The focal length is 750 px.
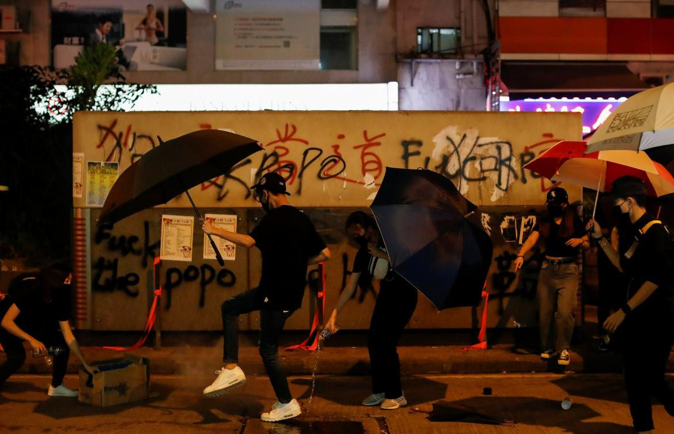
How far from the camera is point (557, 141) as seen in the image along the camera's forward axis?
8555 mm

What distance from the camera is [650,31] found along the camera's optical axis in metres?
16.6

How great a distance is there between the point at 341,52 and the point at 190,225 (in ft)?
31.4

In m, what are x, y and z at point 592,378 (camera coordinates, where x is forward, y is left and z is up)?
(7.56, -2.58, -1.63)

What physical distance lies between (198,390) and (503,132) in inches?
173

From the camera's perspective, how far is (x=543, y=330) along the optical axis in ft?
26.2

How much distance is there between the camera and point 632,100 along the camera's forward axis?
18.5ft

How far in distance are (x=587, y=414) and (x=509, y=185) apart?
3.12 meters

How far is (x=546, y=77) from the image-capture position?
15.7m

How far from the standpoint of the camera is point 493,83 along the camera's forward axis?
632 inches

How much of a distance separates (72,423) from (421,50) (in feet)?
41.4

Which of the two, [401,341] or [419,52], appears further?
[419,52]

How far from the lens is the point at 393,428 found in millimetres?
5848

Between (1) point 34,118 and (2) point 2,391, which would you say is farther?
(1) point 34,118

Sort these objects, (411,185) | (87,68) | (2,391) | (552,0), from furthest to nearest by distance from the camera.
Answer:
1. (552,0)
2. (87,68)
3. (2,391)
4. (411,185)

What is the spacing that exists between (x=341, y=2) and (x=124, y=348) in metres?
10.8

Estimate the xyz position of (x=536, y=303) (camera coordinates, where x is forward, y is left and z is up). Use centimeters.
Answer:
(846, -226, -98)

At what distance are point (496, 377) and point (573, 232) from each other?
66.3 inches

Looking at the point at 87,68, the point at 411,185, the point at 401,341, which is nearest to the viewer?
the point at 411,185

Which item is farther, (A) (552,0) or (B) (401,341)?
(A) (552,0)

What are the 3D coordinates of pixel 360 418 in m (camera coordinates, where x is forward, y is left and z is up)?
(6.10, -0.19, -1.64)

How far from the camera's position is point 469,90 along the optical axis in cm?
1666

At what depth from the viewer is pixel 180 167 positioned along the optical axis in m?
5.48
